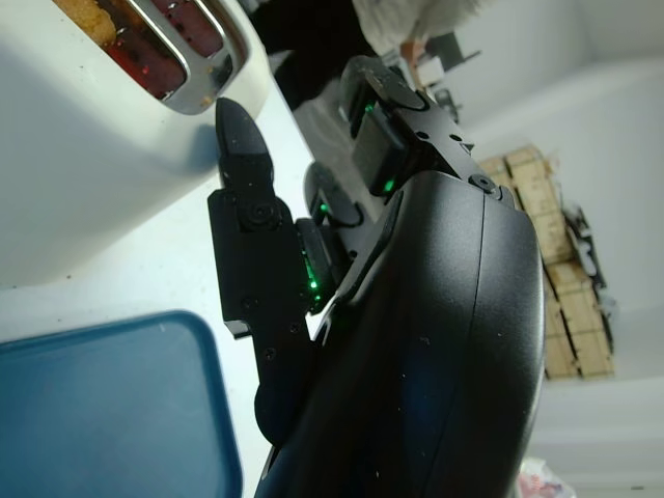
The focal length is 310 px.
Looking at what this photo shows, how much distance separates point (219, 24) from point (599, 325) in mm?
3574

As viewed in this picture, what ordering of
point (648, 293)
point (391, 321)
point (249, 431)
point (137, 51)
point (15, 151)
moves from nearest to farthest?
1. point (391, 321)
2. point (15, 151)
3. point (137, 51)
4. point (249, 431)
5. point (648, 293)

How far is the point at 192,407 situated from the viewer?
0.774 feet

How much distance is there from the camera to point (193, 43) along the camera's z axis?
0.140 m

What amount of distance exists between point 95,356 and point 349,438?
0.208 meters

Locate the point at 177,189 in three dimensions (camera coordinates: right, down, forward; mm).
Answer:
(-52, -20, 111)

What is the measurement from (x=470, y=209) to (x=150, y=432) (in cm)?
24.1

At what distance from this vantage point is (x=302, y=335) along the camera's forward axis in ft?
0.234

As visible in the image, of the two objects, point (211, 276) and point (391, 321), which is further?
point (211, 276)

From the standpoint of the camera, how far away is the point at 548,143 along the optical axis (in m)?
2.917

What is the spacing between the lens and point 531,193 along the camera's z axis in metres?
2.837

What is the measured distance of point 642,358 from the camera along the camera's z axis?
266.4 cm

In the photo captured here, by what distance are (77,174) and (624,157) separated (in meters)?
3.750

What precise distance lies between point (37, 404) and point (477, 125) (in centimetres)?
385.0

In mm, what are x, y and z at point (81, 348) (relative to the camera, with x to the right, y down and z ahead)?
(-148, 63, 190)

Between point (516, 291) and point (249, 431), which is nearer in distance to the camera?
point (516, 291)

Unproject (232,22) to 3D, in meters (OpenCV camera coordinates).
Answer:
(-0.043, -0.106, 0.148)

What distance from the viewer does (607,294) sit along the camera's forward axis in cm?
280.3

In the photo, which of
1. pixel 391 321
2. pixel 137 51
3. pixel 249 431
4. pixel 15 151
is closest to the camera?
pixel 391 321

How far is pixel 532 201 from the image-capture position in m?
2.832

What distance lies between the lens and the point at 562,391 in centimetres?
300.0

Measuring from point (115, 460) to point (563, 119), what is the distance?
3.761m

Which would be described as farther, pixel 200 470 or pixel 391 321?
pixel 200 470
